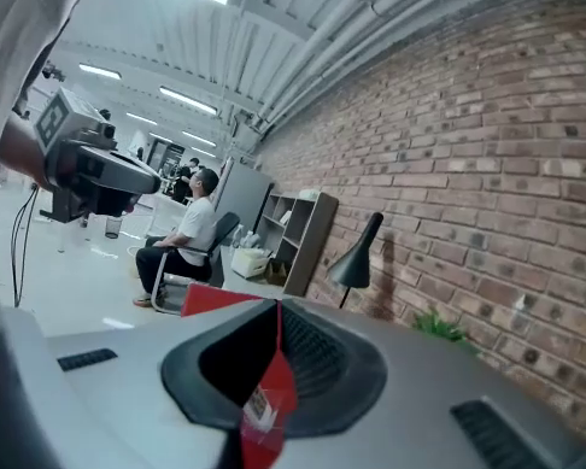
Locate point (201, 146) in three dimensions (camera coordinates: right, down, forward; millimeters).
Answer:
(-2543, -2443, 4341)

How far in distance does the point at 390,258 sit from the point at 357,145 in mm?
707

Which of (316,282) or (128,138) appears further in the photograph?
(128,138)

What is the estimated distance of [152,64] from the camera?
187.0 centimetres

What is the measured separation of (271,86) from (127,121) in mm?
4757

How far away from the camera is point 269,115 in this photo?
100.70 inches

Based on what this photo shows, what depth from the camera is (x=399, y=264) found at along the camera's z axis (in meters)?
0.634

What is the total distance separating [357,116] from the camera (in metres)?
1.052

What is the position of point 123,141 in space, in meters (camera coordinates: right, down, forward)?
(-4.912, -2.593, 3.567)

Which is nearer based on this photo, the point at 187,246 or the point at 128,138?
the point at 187,246

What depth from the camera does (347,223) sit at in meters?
0.933

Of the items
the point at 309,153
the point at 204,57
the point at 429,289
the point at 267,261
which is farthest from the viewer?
the point at 204,57

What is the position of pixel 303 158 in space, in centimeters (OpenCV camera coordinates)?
(10.6, -72.2, 164.0)

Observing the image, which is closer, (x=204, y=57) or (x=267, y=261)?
(x=267, y=261)

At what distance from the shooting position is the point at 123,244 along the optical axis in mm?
1869

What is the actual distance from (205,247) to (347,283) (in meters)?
1.212

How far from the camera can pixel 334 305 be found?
2.830 ft

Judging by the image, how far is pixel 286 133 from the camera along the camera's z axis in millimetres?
2436

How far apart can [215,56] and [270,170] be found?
1.964 meters

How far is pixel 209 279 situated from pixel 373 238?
4.639ft

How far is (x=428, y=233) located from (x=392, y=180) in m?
0.298

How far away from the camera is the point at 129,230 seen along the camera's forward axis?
2.296 m

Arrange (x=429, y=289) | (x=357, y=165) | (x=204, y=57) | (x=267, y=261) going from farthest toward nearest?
(x=204, y=57)
(x=267, y=261)
(x=357, y=165)
(x=429, y=289)
